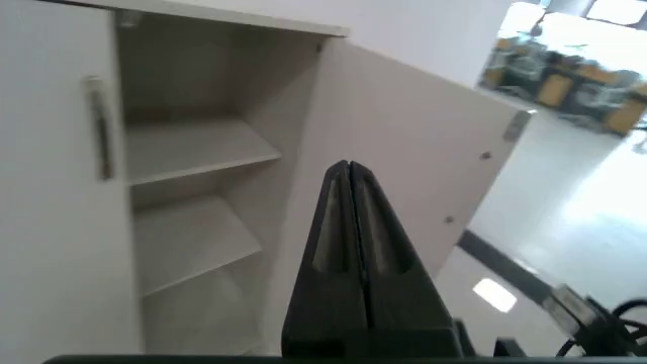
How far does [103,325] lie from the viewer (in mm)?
427

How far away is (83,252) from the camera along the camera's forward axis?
369 mm

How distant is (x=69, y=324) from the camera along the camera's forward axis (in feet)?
1.267

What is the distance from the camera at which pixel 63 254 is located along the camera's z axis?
352mm

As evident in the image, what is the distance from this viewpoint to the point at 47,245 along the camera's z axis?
33.6 centimetres

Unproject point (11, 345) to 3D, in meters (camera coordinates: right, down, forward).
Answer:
(-0.336, 0.171, 0.346)

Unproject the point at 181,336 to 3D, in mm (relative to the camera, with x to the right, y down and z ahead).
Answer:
(-336, 354, 764)

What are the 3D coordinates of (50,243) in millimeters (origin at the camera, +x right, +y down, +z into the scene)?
(-288, 60, 338)

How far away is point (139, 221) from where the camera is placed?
0.684 m

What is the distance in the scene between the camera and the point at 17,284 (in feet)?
1.073

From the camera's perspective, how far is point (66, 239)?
349 millimetres

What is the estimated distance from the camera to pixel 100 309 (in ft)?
1.356
